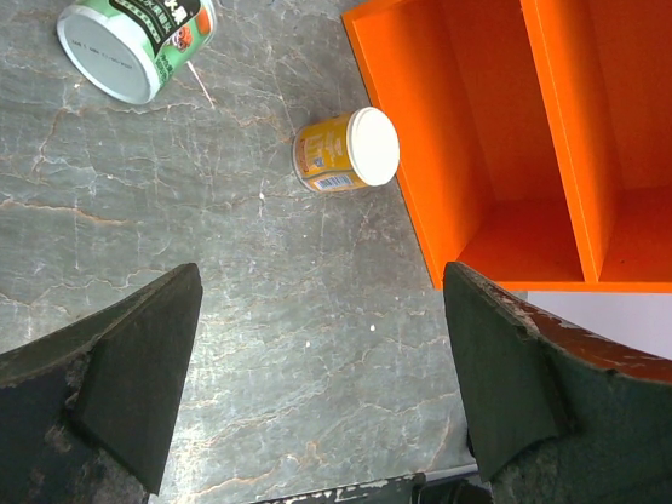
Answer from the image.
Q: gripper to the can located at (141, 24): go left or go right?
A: left
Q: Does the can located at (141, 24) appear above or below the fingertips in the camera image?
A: above
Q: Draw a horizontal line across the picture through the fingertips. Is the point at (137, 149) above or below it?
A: above
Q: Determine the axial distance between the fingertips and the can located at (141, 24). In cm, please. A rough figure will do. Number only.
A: 16
